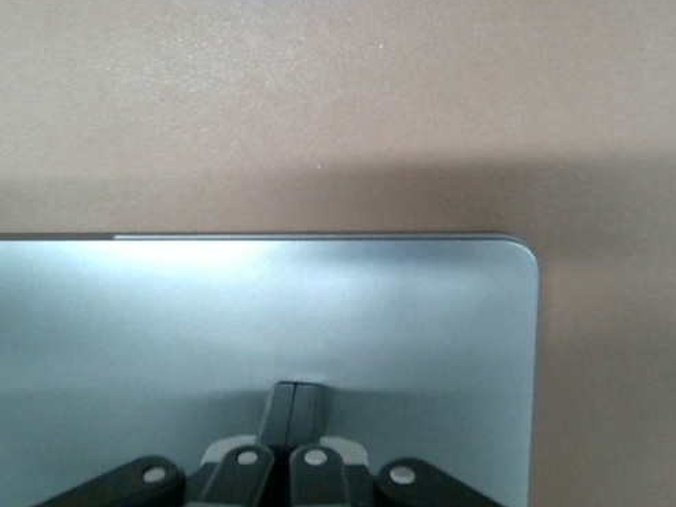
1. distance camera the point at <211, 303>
16.3 centimetres
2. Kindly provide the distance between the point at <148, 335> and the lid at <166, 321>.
0.8 centimetres
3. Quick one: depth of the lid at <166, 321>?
16.6 centimetres
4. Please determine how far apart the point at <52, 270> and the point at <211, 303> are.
5.2 centimetres
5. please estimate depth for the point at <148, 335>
16.7 centimetres
